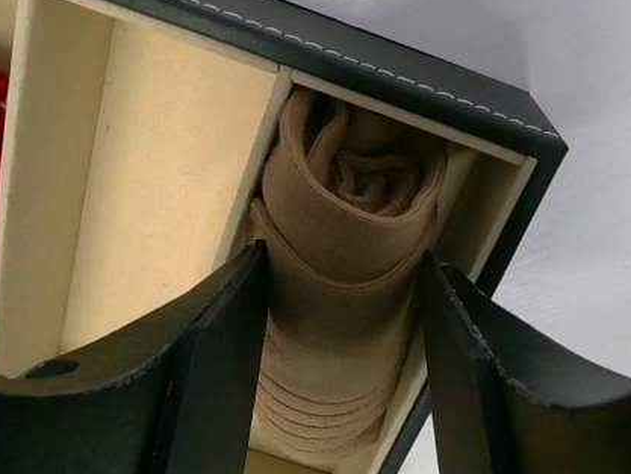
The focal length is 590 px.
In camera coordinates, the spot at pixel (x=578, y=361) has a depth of 3 inches.
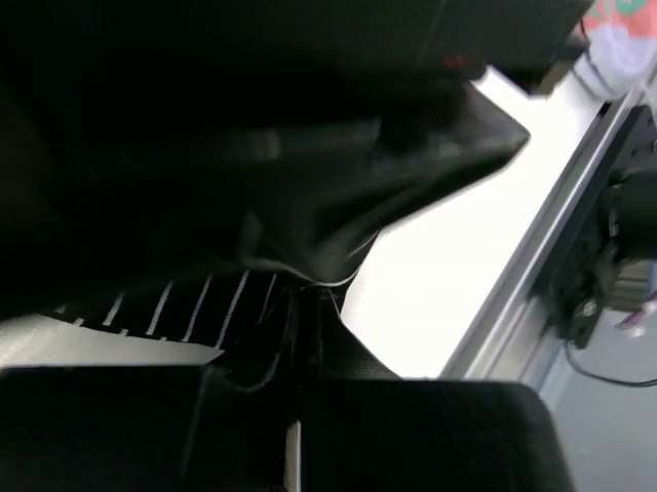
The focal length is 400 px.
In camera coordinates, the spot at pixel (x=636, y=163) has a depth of 12 inches.
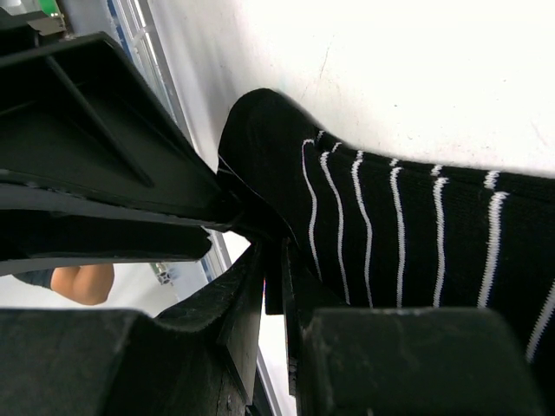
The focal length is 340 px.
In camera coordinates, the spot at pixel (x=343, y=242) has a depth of 4 inches.
